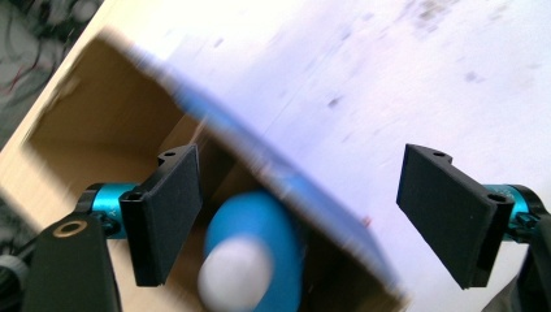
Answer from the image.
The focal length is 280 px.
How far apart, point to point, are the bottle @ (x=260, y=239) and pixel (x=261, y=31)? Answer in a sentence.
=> The segment joining the bottle @ (x=260, y=239) and pixel (x=261, y=31) has a length of 10.3 inches.
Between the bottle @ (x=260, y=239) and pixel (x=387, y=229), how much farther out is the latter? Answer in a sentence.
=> From the camera, pixel (x=387, y=229) is more distant than the bottle @ (x=260, y=239) by 6.1 inches.
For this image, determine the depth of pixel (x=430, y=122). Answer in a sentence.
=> Pixel (x=430, y=122) is at a depth of 11.8 inches.
